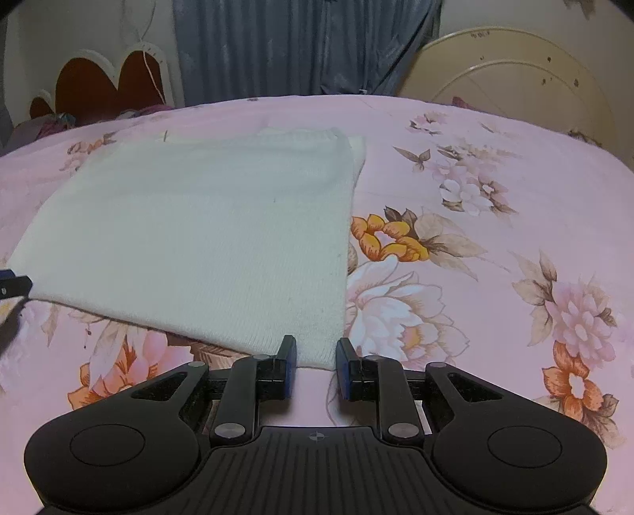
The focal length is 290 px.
Query: How much extra depth does the spot at (163, 202) have over the spot at (485, 322)? A rough figure will do. Spell it out.
Result: Seventy-nine millimetres.
Query: Is the spot at (503, 170) farther from the camera than the spot at (224, 197), or is it the other way around?
Result: The spot at (503, 170).
Query: does the camera sit more than 200 millimetres from the spot at (151, 131)
Reply YES or NO.
Result: YES.
Query: How far does the spot at (443, 226) lie from the point of view of this shot? A rough figure will do. Spell it out.
Result: Two hundred forty-nine millimetres.
Query: Give the depth of the spot at (198, 126) relative to the camera. A rough figure will do. Spell it out.
Result: Four hundred four millimetres.
Query: In the actual world, the spot at (163, 202) is how far from the spot at (503, 170)? A rough figure will do. Spell it out.
Result: Four hundred twenty-five millimetres.
Query: Let me check the distance from the spot at (443, 226) to the spot at (198, 126). A rough figure will do. Spell it out.
Result: Three hundred ninety-four millimetres.
